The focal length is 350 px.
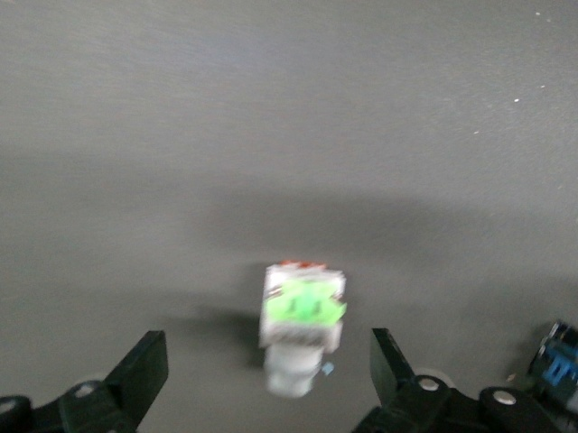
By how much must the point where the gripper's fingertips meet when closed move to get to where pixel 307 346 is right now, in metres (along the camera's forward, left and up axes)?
(0.007, -0.018, 0.000)

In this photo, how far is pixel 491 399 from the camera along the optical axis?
96 millimetres

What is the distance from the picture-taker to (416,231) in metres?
0.191

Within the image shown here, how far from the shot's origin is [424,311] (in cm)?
20.2

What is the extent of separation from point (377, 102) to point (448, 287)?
11.1 centimetres

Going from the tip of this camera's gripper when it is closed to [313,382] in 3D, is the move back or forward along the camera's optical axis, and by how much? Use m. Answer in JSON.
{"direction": "forward", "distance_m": 0.046}

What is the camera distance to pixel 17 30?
159 mm

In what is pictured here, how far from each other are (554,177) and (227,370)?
21.2 centimetres

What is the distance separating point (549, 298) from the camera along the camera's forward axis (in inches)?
8.01

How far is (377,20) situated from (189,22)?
0.089 m

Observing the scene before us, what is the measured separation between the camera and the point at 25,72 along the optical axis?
0.534 ft

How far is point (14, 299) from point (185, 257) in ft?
0.313

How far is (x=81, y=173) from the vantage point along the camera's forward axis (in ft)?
0.572

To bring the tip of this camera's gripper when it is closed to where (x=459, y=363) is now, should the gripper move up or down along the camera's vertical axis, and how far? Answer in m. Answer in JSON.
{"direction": "down", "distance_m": 0.025}

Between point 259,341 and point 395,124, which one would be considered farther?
point 259,341

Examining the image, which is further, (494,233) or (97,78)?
(494,233)

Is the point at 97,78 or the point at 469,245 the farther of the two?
the point at 469,245

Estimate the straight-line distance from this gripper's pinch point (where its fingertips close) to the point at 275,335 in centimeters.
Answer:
0.9

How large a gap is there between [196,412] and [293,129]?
17.6cm

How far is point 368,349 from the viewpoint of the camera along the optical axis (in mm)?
206

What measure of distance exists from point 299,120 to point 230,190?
0.050m

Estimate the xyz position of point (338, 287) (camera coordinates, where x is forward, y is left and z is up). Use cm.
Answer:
(16.9, -2.2, -3.2)

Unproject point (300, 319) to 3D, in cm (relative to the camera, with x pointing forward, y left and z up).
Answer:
(16.6, -0.4, -4.7)

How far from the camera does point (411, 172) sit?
18.3 cm

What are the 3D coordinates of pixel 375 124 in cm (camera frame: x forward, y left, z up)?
(17.6, -4.2, 4.9)
